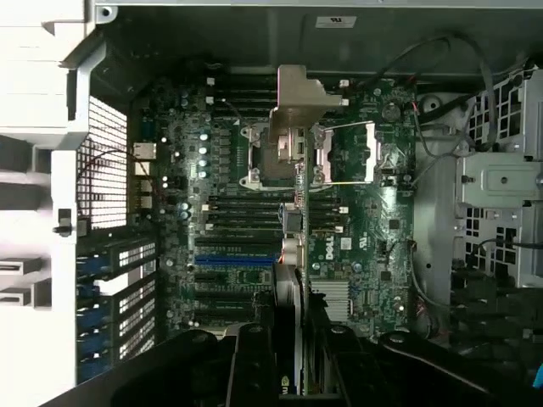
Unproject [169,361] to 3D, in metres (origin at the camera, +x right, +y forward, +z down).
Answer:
(-0.027, 0.087, 0.041)

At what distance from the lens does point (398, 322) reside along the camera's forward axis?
0.372 metres

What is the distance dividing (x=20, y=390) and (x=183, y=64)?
1.405ft

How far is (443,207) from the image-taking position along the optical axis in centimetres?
38.3

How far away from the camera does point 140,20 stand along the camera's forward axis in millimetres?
247

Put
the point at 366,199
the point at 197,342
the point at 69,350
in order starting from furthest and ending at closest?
the point at 366,199
the point at 69,350
the point at 197,342

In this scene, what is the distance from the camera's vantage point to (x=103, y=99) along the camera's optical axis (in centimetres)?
28.4

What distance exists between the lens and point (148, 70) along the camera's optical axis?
323 millimetres

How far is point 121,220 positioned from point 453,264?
1.203 ft

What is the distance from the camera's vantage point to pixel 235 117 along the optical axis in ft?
1.218

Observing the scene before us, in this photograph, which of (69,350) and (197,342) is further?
(69,350)

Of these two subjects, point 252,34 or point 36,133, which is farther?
point 36,133

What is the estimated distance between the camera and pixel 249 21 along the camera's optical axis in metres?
0.256

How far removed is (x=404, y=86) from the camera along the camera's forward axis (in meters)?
0.366

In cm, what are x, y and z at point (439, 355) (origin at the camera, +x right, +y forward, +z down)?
(4.7, 9.1, 4.1)

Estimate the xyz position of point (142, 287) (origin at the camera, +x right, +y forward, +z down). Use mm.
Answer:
(-128, 334, 80)

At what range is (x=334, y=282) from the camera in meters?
0.368

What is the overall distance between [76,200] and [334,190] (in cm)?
24.9

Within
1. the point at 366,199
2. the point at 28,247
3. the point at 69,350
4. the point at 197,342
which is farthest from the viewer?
the point at 28,247

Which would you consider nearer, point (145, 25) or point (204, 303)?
point (145, 25)

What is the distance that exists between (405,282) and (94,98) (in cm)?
35.5

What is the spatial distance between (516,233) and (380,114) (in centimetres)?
17.5

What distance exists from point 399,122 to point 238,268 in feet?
0.790
